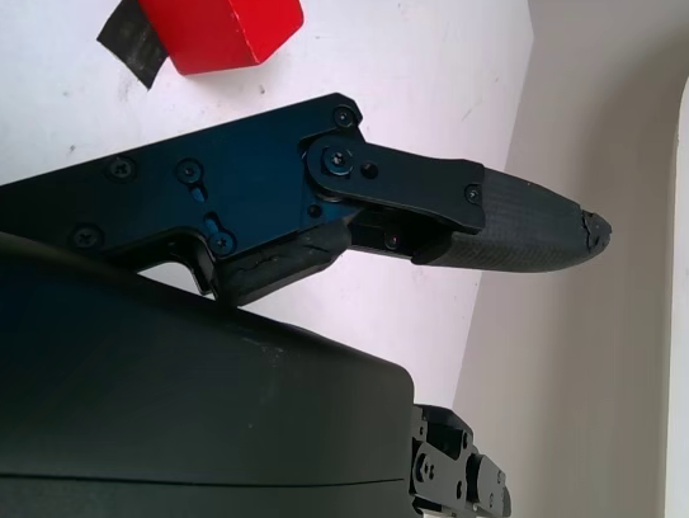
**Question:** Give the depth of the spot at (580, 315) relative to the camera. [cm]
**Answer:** 91.4 centimetres.

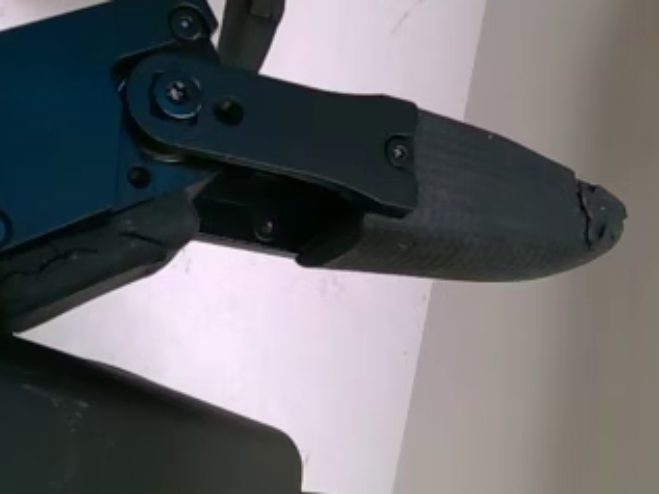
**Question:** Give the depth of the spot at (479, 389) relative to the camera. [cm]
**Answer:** 97.6 centimetres.

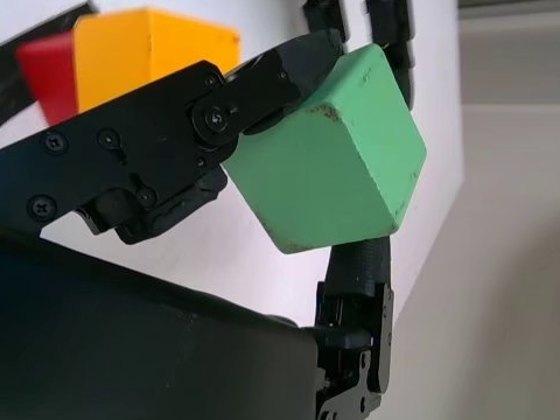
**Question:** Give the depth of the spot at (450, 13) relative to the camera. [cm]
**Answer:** 71.8 centimetres.

